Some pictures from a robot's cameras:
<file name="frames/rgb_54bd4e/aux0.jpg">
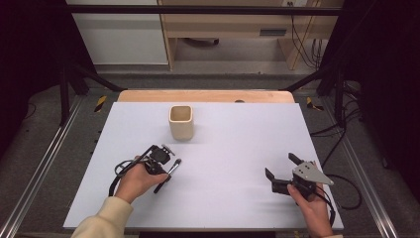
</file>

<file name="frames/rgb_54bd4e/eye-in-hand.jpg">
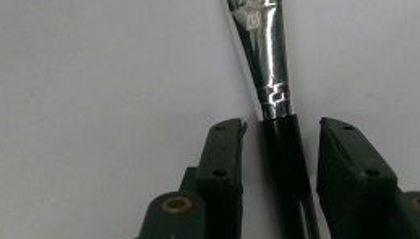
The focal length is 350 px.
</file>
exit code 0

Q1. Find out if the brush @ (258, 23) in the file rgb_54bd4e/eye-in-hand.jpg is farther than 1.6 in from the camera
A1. Yes

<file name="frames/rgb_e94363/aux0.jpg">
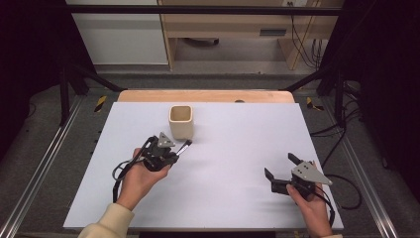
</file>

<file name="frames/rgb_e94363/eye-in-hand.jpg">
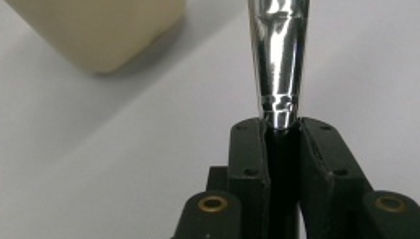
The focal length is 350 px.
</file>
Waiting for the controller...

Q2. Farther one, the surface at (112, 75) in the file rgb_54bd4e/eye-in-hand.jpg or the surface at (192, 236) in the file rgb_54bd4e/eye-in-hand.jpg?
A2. The surface at (112, 75) in the file rgb_54bd4e/eye-in-hand.jpg is deeper.

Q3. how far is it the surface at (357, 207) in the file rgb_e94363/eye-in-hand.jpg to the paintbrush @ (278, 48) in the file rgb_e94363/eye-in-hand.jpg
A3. Roughly 1.7 in.

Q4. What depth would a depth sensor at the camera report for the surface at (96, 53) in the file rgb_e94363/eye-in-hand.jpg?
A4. Somewhere near 7.8 in.

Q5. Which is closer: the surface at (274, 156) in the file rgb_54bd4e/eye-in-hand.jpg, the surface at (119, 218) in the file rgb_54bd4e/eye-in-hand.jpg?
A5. The surface at (274, 156) in the file rgb_54bd4e/eye-in-hand.jpg is the nearer one.

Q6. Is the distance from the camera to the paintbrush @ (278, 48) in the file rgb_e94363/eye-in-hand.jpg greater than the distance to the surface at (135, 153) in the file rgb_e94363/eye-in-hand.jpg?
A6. No

